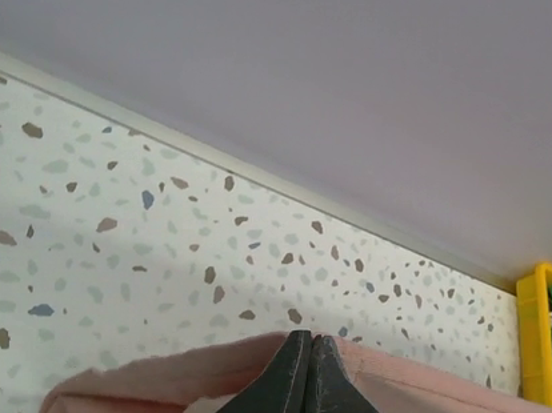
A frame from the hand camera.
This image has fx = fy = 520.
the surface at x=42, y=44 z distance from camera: 56.3 cm.
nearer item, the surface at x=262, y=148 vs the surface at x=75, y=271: The surface at x=75, y=271.
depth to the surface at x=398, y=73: 51.8 cm.
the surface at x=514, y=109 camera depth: 53.3 cm.
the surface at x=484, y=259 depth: 81.2 cm.
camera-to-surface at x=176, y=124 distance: 62.8 cm.
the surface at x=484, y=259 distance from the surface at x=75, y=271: 60.9 cm.
